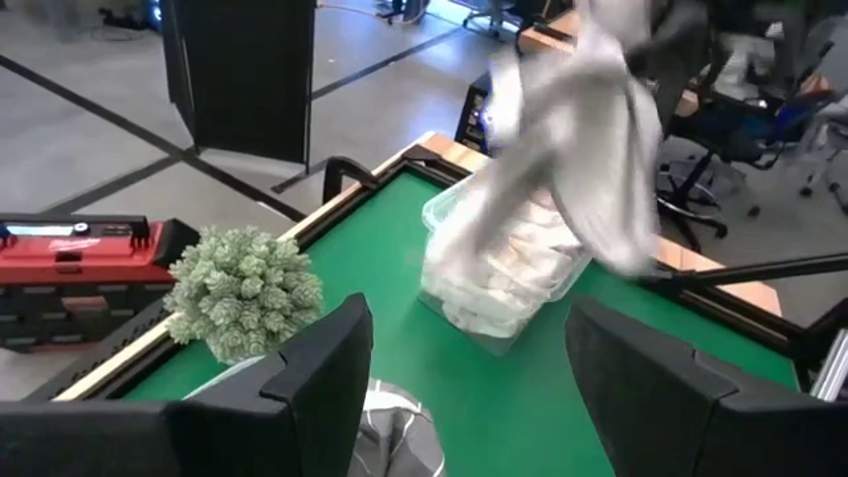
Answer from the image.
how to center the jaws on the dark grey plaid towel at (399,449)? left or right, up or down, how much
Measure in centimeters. 2.8 cm left, 15.0 cm down
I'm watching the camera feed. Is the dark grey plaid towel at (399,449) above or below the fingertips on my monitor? below
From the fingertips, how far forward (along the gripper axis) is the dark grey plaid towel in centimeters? 10.3 cm
